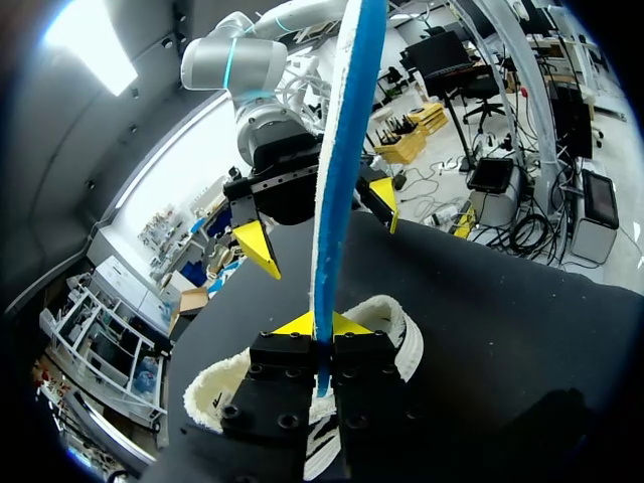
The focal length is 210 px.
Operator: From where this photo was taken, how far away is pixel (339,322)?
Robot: 9.8 centimetres
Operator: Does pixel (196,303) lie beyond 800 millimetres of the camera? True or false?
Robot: true
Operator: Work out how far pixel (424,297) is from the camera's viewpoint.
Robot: 19.3 centimetres
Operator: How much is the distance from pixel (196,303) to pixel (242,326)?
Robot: 106.3 centimetres
